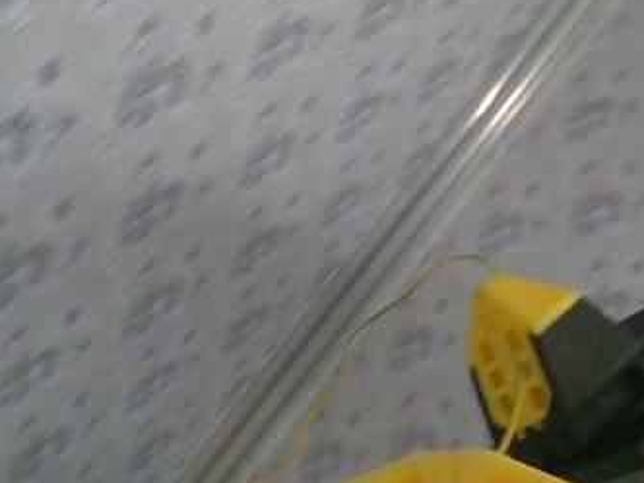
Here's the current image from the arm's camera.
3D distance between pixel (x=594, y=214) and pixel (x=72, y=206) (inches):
16.2
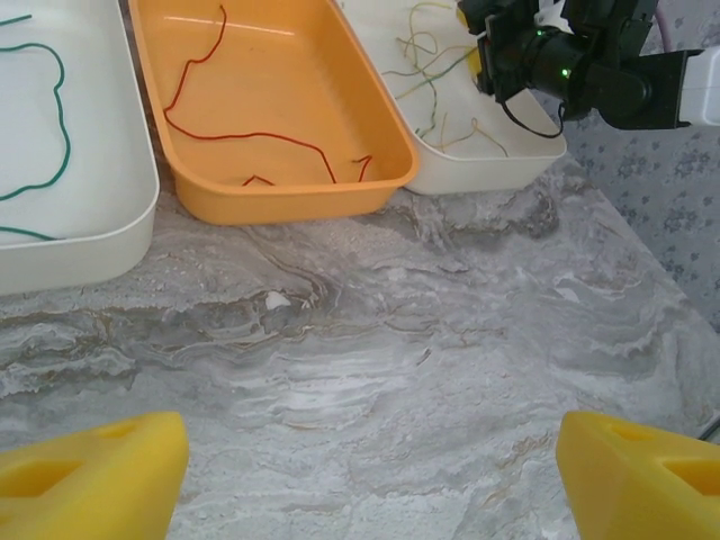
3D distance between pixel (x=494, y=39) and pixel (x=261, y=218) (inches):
12.1
